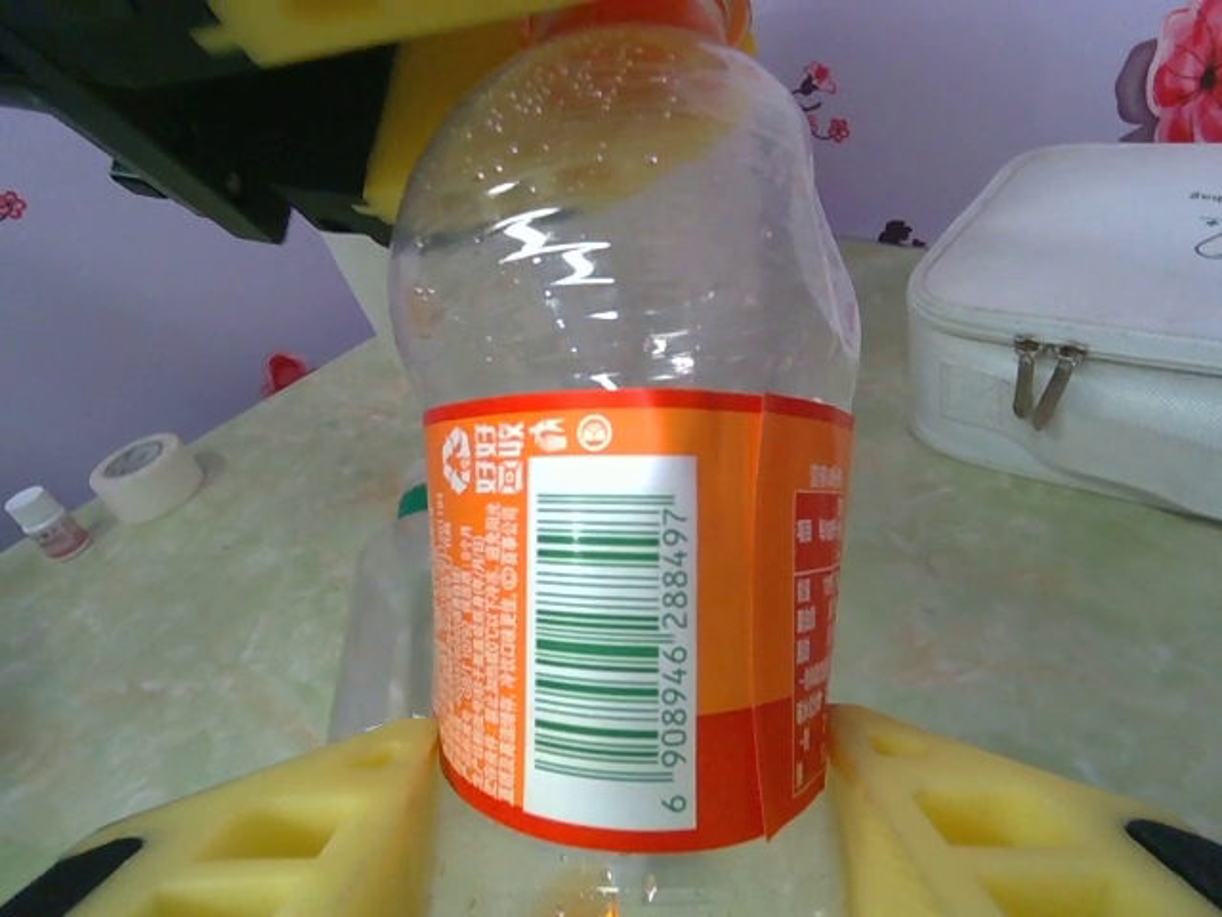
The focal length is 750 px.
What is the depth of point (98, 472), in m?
0.550
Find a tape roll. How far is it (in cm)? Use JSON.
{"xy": [155, 472], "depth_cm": 53.9}
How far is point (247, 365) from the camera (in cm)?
72.2
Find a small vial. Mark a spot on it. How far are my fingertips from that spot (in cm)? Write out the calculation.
Where the fingertips would meet: at (630, 751), depth ≈ 9.3 cm
Small vial: at (41, 514), depth ≈ 51.6 cm
Forward = object depth − fingertip depth = 51.6 − 9.3 = 42.3 cm
Right of the fingertips ≈ -40.5 cm
Down from the fingertips ≈ 0.2 cm
Straight-line distance = √(forward² + right² + down²) = √(42.3² + (-40.5)² + 0.2²) = 58.6 cm
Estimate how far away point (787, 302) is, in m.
0.081
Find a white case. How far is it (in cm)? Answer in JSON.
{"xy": [1083, 262], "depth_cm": 35.0}
